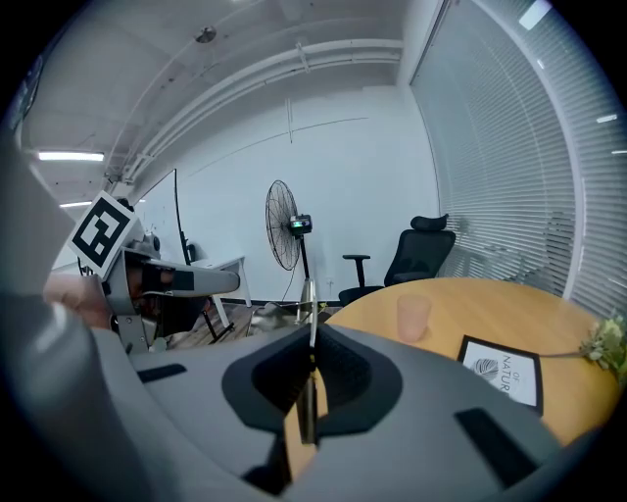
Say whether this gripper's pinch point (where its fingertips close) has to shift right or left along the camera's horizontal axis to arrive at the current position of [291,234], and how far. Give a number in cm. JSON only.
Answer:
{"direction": "left", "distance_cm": 20.7}

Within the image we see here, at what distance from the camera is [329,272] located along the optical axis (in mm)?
1644

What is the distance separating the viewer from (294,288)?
1778mm

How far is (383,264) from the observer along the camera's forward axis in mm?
1498

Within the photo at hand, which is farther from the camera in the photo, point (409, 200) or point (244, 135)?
point (244, 135)

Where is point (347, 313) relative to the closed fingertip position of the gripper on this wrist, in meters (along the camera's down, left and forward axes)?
(0.147, -0.107, 0.342)

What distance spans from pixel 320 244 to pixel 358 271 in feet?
1.824

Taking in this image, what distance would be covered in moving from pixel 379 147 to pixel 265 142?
129.1 centimetres

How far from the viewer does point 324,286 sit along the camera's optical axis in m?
1.692

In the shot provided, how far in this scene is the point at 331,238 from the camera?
156.5 cm

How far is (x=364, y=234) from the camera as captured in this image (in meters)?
1.482

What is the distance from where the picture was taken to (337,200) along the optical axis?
4.828ft

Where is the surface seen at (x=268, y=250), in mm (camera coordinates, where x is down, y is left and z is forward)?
(-6, 572, 1737)

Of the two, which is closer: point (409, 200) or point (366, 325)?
point (366, 325)

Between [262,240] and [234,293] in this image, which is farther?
[234,293]

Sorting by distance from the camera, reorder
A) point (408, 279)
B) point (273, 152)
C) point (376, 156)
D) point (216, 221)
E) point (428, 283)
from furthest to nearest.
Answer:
point (216, 221), point (273, 152), point (376, 156), point (408, 279), point (428, 283)

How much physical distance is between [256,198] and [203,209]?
38.12 inches

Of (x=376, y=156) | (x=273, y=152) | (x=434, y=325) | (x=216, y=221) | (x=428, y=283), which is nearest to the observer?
(x=434, y=325)

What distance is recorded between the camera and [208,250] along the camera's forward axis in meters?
1.938

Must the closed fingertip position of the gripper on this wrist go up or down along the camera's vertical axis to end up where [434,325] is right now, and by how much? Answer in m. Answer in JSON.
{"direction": "down", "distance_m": 0.145}

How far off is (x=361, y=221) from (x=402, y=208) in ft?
1.454

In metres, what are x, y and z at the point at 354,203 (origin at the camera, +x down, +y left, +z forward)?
(-0.486, -0.387, 1.443)

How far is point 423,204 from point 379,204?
0.457 metres

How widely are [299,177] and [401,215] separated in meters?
1.138

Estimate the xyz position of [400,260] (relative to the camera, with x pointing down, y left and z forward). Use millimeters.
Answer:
(79, -714, 1157)

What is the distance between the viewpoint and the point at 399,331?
30.9 cm

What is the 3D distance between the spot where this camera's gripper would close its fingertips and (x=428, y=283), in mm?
647
